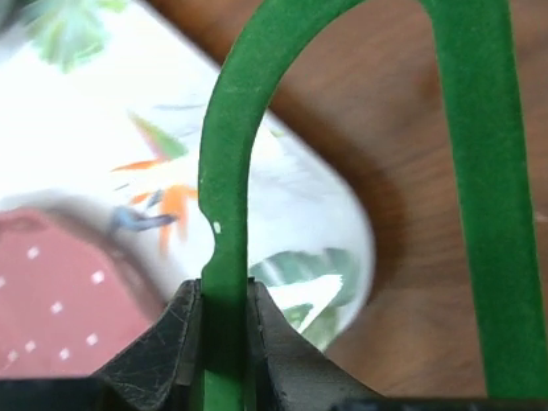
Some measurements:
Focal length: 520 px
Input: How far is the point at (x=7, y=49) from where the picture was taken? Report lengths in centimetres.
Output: Estimated at 28.0 cm.
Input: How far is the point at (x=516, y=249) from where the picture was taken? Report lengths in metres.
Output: Maybe 0.107 m.
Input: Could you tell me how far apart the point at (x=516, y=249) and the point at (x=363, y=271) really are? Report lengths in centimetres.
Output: My estimate is 10.2 cm.
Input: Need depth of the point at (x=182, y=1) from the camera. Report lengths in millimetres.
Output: Around 233 mm.
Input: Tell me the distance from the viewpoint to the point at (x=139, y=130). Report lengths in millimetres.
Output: Looks like 251 mm.
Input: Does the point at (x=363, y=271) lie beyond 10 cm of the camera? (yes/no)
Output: yes
